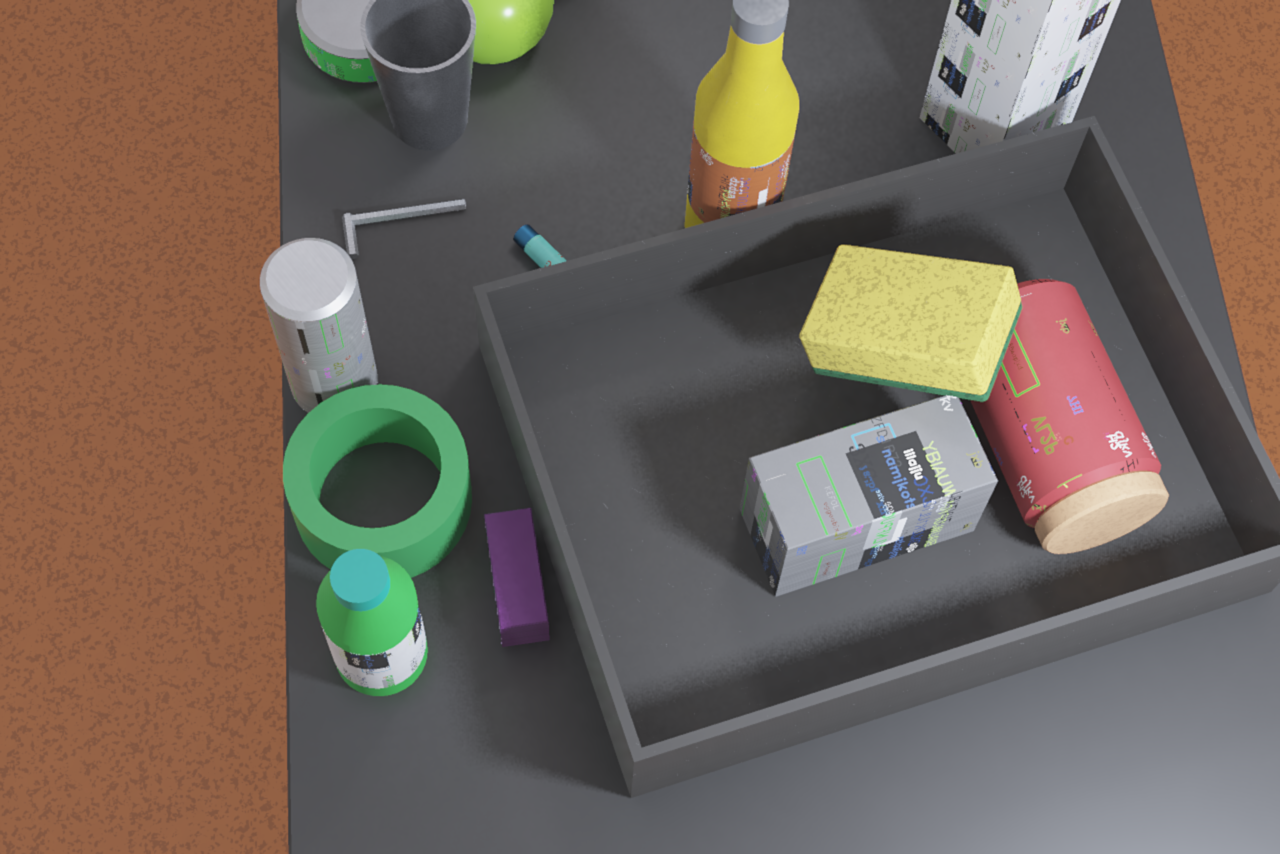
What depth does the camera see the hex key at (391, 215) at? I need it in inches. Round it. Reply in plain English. Looks like 49 inches.
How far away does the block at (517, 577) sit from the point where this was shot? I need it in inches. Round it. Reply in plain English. 44 inches, roughly.
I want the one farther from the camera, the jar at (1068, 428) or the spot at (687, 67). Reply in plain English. That's the spot at (687, 67).
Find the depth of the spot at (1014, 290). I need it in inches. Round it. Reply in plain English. Its depth is about 44 inches.
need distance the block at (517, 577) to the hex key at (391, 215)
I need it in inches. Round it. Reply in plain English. It comes to 11 inches.
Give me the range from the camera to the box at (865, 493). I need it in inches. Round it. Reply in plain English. About 43 inches from the camera.
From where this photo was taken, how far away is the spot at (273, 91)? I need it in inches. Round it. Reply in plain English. 92 inches.
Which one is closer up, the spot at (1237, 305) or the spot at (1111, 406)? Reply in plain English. That's the spot at (1111, 406).
